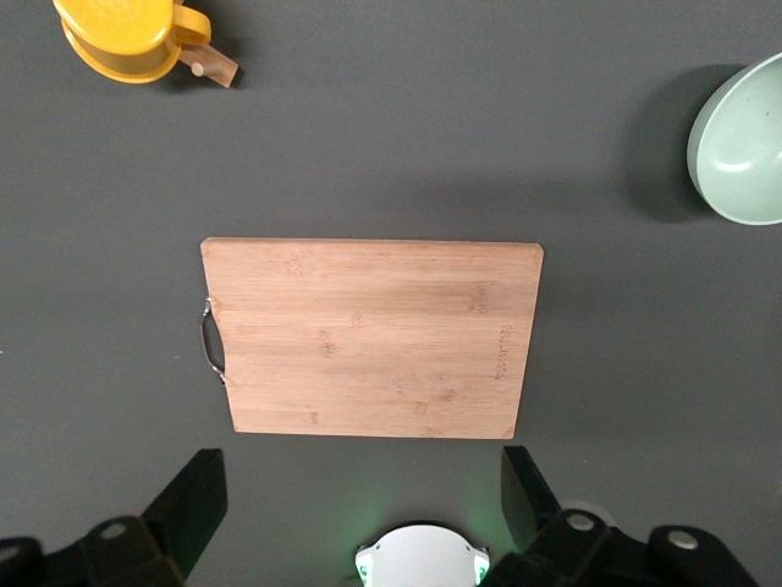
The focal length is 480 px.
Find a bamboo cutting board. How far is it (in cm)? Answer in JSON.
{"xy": [351, 336], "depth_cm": 49.7}
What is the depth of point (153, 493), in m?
0.625
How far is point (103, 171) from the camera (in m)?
0.440
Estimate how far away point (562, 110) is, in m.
0.409
